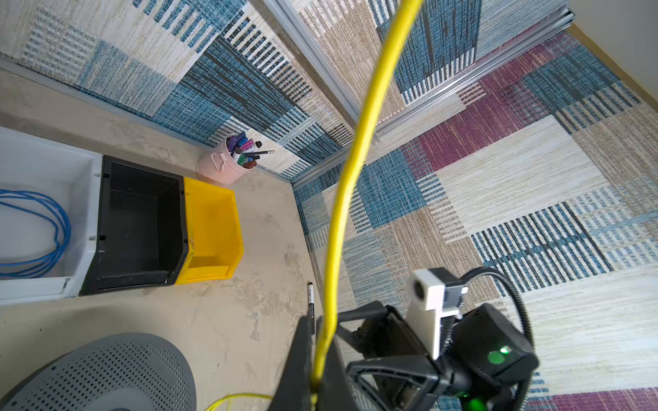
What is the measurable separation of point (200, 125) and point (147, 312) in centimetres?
42.8

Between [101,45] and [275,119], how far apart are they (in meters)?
0.378

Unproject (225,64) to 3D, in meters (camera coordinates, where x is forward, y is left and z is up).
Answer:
(0.500, 0.196, 0.271)

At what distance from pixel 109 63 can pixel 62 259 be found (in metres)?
0.336

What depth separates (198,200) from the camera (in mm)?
514

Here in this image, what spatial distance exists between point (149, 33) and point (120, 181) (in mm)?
252

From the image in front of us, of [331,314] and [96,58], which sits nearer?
[331,314]

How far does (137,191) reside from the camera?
0.433 m

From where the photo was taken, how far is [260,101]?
2.002 ft

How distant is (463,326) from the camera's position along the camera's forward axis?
28.5 centimetres

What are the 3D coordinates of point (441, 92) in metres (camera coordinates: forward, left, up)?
(0.739, -0.407, 0.320)

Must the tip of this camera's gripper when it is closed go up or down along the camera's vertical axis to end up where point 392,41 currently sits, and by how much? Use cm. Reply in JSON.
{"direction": "up", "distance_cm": 8.4}

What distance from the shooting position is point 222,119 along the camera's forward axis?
62.0 cm

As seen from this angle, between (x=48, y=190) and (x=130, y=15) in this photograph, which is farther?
(x=130, y=15)

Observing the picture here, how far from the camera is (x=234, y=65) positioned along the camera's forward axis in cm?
50.5

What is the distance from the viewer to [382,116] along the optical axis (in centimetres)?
79.2

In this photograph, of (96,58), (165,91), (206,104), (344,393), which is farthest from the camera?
(206,104)

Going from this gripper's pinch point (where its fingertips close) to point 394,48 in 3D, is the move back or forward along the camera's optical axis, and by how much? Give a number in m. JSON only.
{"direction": "back", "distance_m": 0.043}

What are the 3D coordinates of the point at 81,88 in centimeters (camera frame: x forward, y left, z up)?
(44.6, 45.6, 20.1)

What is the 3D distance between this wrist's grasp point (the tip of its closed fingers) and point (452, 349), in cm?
28.8

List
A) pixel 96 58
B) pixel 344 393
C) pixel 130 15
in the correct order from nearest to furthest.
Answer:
pixel 344 393
pixel 130 15
pixel 96 58

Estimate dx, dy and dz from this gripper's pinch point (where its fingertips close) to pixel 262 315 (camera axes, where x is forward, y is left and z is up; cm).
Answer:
(47.5, 13.2, -21.9)

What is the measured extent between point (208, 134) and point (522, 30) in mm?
916

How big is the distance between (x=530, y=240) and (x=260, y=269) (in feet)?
2.302

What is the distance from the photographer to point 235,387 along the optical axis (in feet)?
1.463

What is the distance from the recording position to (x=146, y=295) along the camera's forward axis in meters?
0.388

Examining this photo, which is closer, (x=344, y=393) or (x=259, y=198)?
(x=344, y=393)
